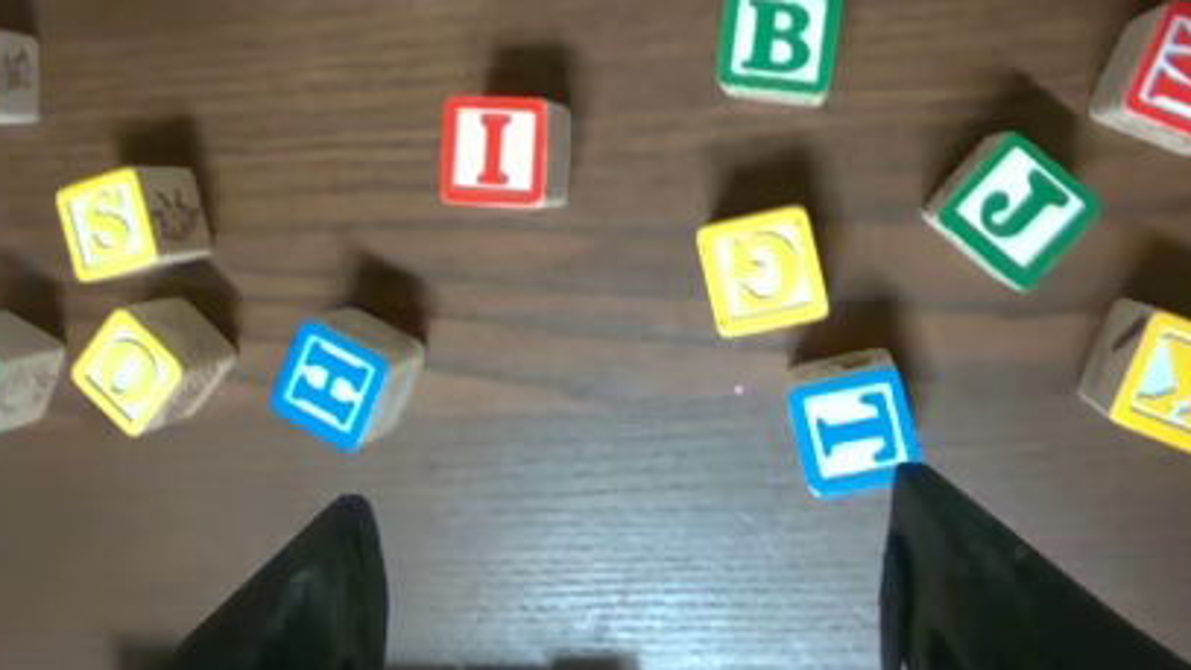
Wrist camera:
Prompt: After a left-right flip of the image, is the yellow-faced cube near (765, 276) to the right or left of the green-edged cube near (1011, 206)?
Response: right

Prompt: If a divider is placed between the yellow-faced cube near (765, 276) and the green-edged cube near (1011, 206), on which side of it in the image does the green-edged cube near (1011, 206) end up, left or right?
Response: right

